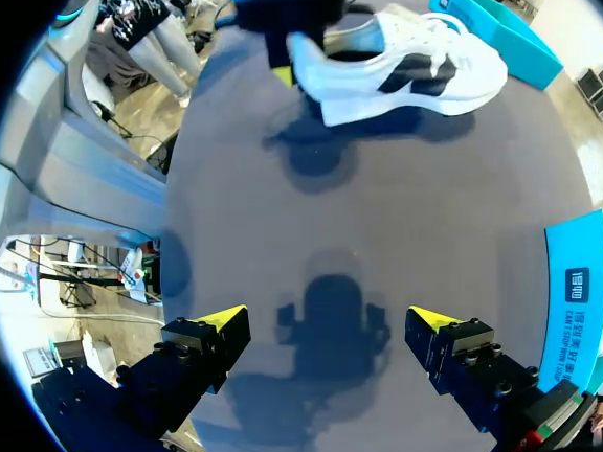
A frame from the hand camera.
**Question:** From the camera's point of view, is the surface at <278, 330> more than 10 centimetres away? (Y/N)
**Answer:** Y

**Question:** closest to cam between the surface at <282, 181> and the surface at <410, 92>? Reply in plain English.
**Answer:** The surface at <410, 92> sits closer.

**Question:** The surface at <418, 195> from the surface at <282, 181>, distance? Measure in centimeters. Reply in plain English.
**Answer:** They're about 17.8 centimetres apart.

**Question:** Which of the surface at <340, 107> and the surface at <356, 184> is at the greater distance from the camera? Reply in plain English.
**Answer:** Looks like the surface at <356, 184>.

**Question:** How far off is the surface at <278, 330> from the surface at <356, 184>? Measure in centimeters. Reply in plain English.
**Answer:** Best guess: 20.6 centimetres.

